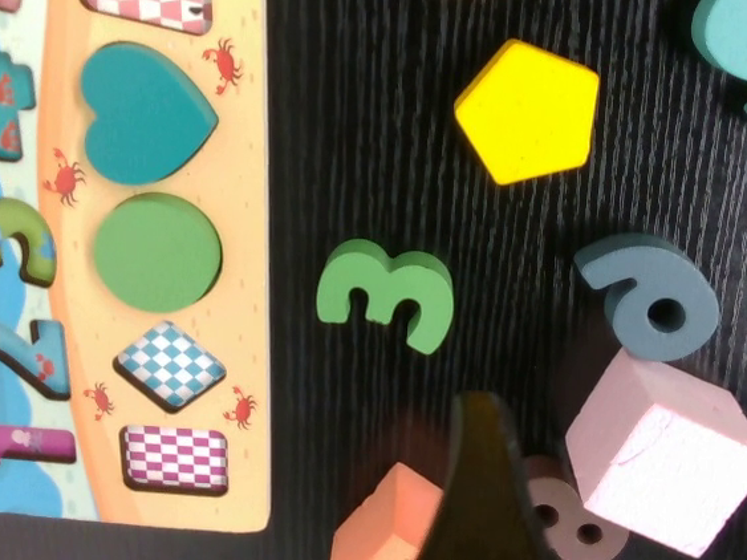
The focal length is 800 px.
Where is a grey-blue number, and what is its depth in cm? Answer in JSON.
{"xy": [652, 301], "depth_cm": 21.1}
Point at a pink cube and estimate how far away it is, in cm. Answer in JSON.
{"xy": [665, 447], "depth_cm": 20.1}
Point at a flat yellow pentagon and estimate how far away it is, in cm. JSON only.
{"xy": [528, 109], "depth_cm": 19.8}
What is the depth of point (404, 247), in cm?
22.3
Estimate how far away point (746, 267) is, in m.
0.21
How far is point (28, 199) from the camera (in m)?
0.23
